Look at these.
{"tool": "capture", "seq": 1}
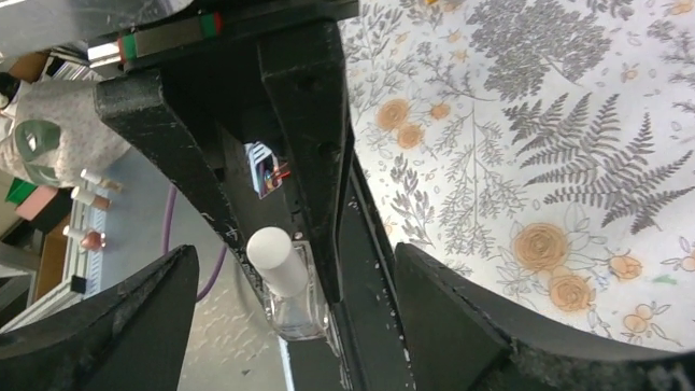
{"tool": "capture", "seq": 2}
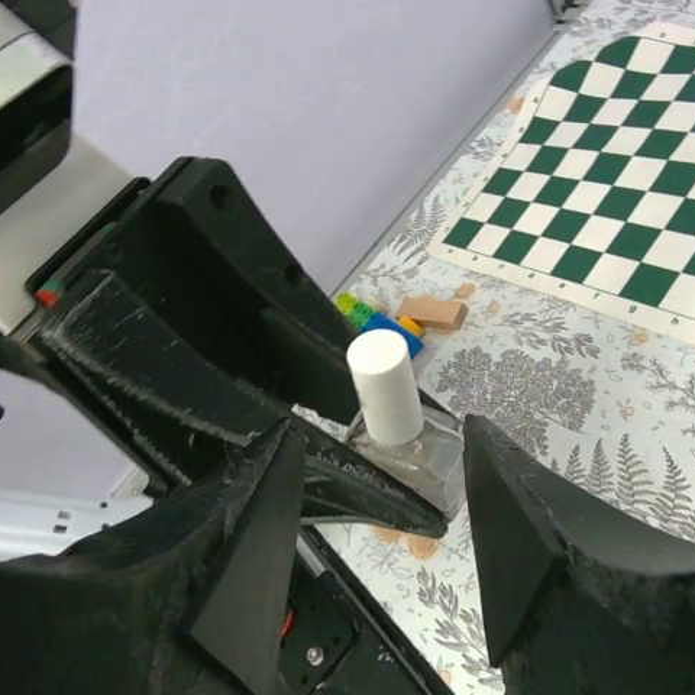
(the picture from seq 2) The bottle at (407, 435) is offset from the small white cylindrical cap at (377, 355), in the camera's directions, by 0.8 centimetres to the right, 2.2 centimetres down and 1.6 centimetres forward.
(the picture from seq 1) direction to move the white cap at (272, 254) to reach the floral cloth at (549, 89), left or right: right
